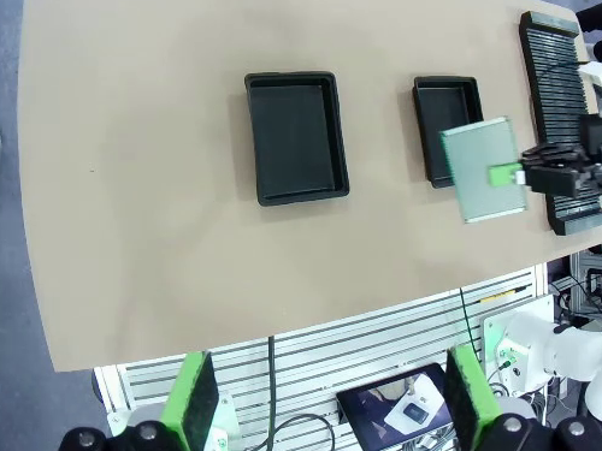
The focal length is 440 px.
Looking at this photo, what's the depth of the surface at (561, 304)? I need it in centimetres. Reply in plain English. The camera sees the surface at (561, 304) at a depth of 199.8 cm.
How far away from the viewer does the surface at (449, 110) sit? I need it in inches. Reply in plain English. The surface at (449, 110) is at a depth of 28.6 in.
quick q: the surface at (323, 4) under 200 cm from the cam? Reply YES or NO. YES
